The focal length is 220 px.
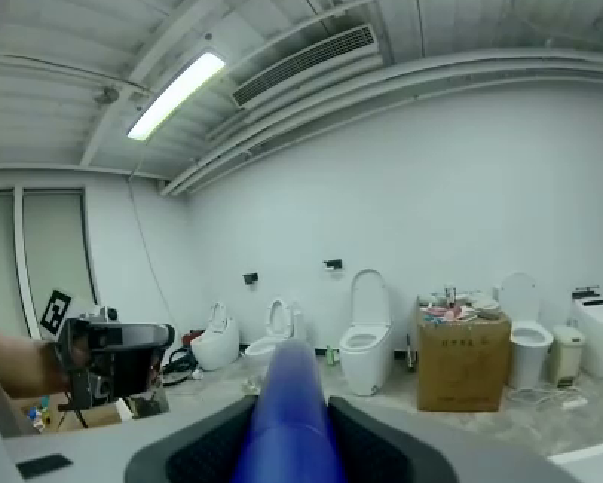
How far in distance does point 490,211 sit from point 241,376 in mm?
2886

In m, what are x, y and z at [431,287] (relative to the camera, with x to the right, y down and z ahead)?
(1.199, 0.384, 1.878)

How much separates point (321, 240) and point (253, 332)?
62.10 inches

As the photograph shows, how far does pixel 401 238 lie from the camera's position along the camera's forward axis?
201.8cm

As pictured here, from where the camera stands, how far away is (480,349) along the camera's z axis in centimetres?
102.5

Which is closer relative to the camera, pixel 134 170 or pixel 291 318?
pixel 291 318

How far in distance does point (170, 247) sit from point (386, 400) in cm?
320.9

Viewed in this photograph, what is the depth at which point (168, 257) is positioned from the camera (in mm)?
2897

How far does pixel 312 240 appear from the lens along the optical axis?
2.437 metres

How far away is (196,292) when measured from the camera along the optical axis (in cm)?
311.9

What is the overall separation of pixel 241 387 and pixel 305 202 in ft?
6.630

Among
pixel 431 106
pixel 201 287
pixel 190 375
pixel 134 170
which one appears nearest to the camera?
pixel 431 106

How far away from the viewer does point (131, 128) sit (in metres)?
1.686

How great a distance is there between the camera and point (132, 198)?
264.8 cm

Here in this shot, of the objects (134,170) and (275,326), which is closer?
(275,326)

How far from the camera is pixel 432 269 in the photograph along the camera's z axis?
1.876 meters

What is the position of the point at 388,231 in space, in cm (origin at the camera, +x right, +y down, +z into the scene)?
(81.6, -11.4, 207.7)
